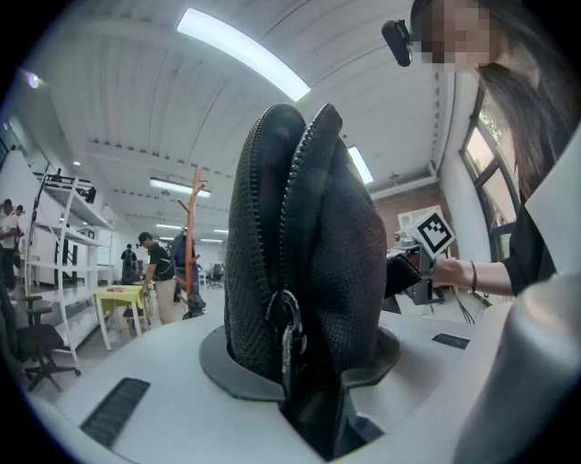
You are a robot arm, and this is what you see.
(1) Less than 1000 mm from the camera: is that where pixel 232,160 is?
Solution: No
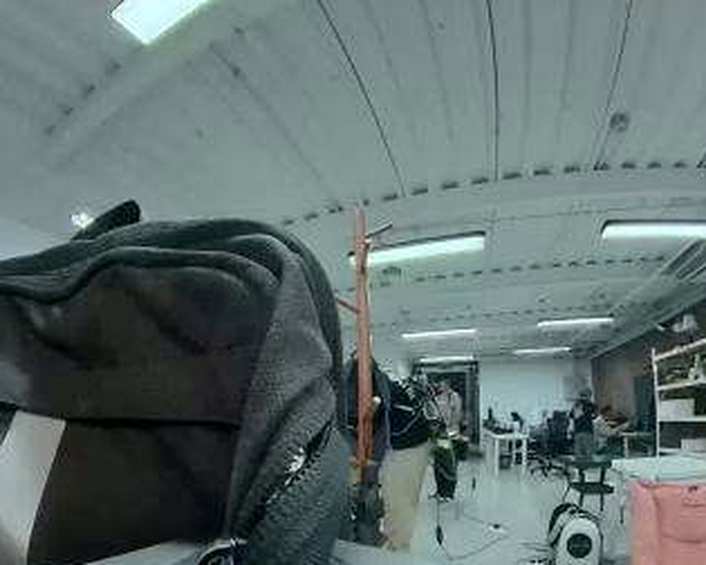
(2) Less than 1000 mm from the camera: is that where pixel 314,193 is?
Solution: No
